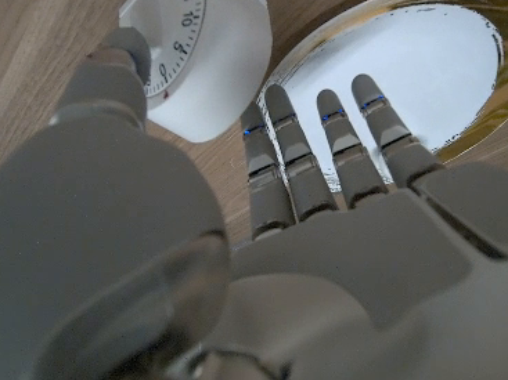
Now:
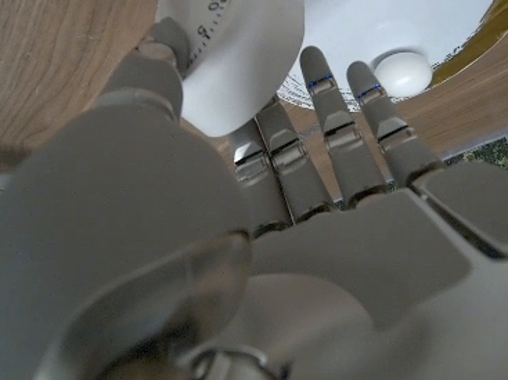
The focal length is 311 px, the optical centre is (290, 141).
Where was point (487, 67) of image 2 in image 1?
[483, 147]
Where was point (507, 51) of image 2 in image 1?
[501, 135]
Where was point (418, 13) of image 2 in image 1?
[420, 109]
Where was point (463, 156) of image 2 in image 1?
hidden
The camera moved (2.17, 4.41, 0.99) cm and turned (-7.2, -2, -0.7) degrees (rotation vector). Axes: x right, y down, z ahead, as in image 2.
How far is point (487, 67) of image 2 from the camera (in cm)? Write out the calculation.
In image 1: (483, 147)
Lens distortion: small, but non-square pixels can throw off triangulation
Estimated depth ≈ 37.3 cm
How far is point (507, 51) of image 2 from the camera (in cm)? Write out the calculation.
In image 1: (501, 135)
Lens distortion: small, but non-square pixels can throw off triangulation
Estimated depth ≈ 35.3 cm
